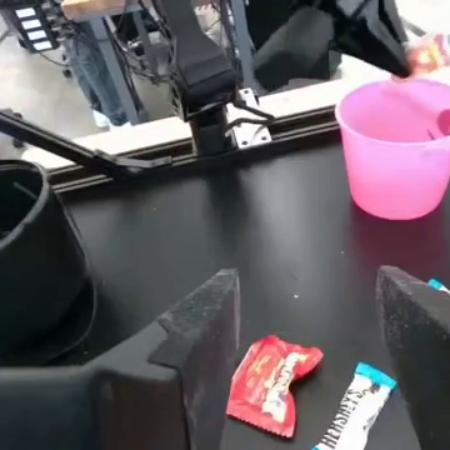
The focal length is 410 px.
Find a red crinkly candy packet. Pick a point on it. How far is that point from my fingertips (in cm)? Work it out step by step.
Where the fingertips would meet: pixel (307, 290), depth ~ 10.9 cm
Red crinkly candy packet: pixel (278, 361), depth ~ 35.6 cm
Ahead = object depth - fingertip depth = 35.6 - 10.9 = 24.7 cm
Right of the fingertips ~ -0.2 cm
Down from the fingertips ~ 10.5 cm
Distance = sqrt(ahead**2 + right**2 + down**2) = sqrt(24.7**2 + (-0.2)**2 + 10.5**2) = 26.8 cm
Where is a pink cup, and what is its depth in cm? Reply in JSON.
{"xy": [406, 120], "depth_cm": 51.2}
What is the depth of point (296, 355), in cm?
35.5
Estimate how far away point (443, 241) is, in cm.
44.6
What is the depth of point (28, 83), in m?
3.116
